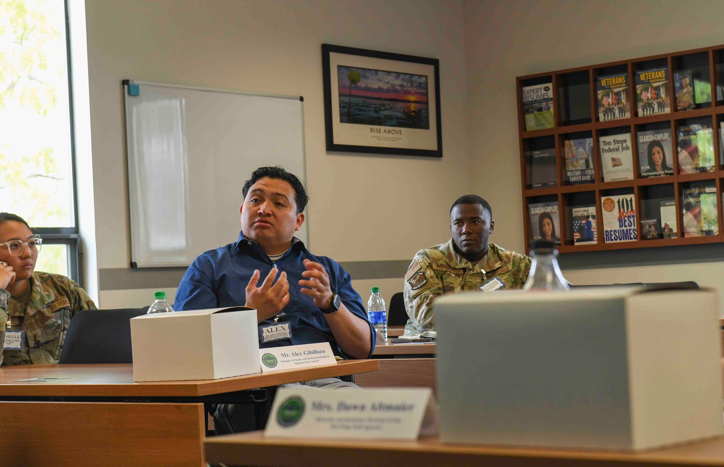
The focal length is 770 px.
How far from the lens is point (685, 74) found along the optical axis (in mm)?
5207

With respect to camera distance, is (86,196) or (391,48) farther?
(391,48)

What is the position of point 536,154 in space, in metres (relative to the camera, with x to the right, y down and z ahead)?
(1.32, -0.59, 5.79)

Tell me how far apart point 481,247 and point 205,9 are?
2.41 meters

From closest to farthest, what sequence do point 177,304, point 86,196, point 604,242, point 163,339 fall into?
1. point 163,339
2. point 177,304
3. point 86,196
4. point 604,242

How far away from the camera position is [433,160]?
598 centimetres

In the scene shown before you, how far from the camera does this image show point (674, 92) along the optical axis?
5.24 meters

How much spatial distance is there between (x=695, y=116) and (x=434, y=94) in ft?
6.16

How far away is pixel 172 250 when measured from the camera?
4637mm

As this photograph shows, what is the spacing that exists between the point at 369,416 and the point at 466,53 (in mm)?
5722

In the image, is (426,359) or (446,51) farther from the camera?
(446,51)

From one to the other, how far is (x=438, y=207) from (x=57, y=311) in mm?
3370

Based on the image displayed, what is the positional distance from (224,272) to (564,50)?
410 centimetres

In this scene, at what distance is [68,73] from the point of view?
4.52 m

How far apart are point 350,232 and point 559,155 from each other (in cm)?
163

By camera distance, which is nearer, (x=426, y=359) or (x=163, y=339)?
(x=163, y=339)

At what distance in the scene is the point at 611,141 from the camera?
5469mm

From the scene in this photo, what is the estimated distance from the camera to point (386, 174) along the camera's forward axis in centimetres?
571

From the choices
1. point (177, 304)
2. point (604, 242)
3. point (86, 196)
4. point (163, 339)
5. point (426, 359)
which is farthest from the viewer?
point (604, 242)

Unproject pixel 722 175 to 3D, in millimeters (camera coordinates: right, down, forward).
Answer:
(2370, -383, 5059)

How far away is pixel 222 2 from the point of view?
4.97 metres

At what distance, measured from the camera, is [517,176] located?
19.4ft

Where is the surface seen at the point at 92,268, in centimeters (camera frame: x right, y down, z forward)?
(-154, 20, 441)
